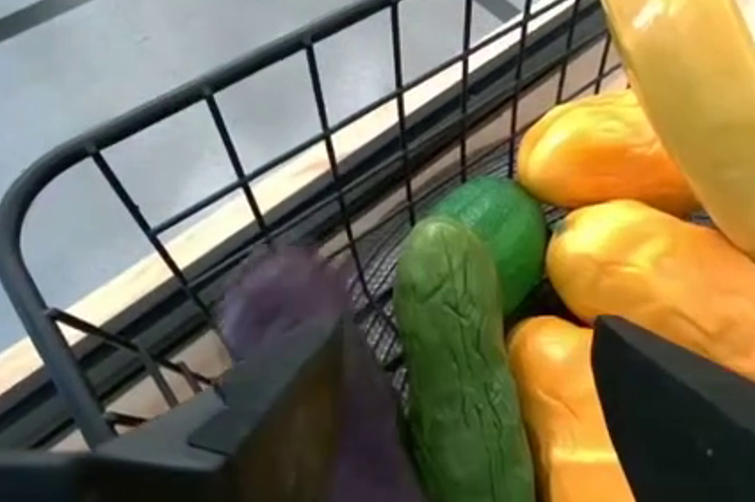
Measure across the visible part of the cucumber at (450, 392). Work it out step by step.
Real span ≈ 3.3 cm
Endpoints: (407, 400), (513, 381)
Apparent span = √((513 - 407)² + (400 - 381)²) = 108 px
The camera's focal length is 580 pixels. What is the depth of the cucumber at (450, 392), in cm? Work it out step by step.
Distance from the camera = focal length × real span / apparent span = 580 × 3.3 / 108 = 17.7 cm
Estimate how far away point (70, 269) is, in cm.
112.1
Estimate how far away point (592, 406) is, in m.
0.187
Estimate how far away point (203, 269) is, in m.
0.231
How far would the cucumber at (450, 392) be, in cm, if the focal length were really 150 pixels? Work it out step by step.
Distance from the camera = focal length × real span / apparent span = 150 × 3.3 / 108 = 4.6 cm
